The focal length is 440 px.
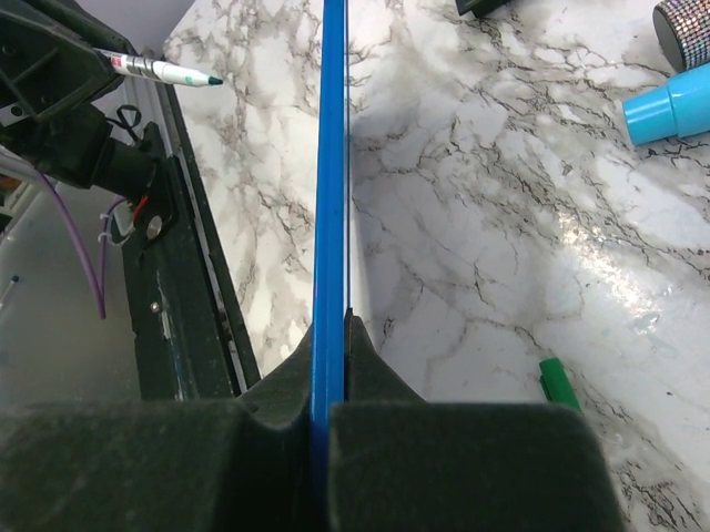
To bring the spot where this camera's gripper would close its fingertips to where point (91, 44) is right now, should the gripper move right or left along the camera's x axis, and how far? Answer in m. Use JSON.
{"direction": "left", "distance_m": 0.143}

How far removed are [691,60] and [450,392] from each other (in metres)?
0.219

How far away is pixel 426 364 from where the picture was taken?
0.920 ft

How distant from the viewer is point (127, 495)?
3.0cm

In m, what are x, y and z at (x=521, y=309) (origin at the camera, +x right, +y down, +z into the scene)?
(0.096, 0.024, 0.255)

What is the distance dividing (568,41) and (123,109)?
0.608 metres

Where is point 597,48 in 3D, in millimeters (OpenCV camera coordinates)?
(150, -138, 270)

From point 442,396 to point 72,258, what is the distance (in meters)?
0.623

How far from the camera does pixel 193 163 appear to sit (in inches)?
20.53

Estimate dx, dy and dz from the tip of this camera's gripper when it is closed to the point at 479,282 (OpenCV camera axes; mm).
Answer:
(83, -11, 125)

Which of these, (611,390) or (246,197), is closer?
(611,390)

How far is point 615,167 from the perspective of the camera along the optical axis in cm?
24.6

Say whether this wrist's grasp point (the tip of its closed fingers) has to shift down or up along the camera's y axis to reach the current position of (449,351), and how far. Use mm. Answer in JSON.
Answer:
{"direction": "down", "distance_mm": 33}

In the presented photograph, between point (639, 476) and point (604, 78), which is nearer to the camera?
point (639, 476)

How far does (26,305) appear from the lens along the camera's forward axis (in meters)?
0.709

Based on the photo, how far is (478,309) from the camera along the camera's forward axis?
0.270 m

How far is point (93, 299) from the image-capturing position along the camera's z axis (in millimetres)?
575

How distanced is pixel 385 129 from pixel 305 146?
89 millimetres

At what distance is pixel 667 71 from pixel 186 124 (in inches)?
20.17

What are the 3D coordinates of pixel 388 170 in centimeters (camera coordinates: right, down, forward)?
(2.4, -7.7, 34.2)

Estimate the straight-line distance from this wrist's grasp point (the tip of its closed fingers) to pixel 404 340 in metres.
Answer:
0.153

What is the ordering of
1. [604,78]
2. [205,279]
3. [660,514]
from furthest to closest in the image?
1. [205,279]
2. [604,78]
3. [660,514]

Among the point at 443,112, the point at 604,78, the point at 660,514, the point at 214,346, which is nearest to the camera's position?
the point at 660,514

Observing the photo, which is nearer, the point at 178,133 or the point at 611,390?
the point at 611,390

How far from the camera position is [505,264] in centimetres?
26.8

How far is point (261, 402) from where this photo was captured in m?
0.077

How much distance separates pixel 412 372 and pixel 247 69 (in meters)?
0.408
